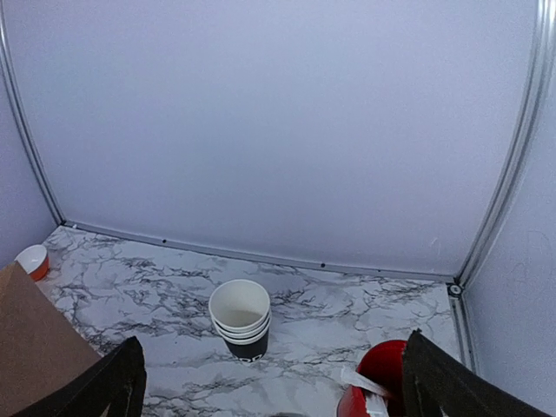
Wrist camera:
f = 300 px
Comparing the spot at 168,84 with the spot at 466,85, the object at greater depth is the spot at 168,84.
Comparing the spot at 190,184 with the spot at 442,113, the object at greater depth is the spot at 190,184.
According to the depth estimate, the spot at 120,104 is 22.3 inches from the camera.
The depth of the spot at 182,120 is 22.0 inches.
